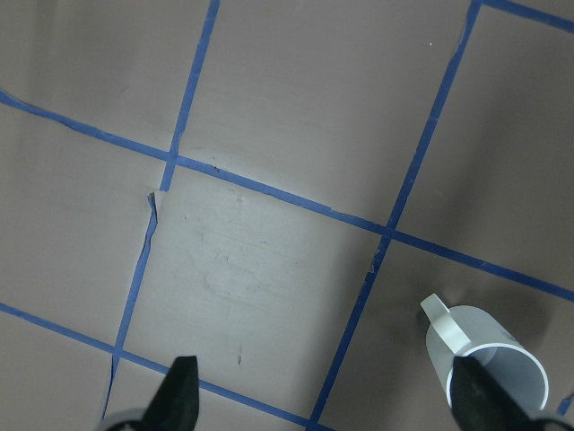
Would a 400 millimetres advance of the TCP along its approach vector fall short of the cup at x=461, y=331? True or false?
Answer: false
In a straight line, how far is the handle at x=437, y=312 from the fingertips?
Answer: roughly 261 millimetres
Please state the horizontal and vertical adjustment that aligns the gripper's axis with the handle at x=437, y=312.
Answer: 123 millimetres right, 56 millimetres down
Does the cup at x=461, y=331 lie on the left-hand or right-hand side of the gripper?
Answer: right
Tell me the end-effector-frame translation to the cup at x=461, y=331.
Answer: 134 millimetres right, 63 millimetres down, 192 millimetres forward
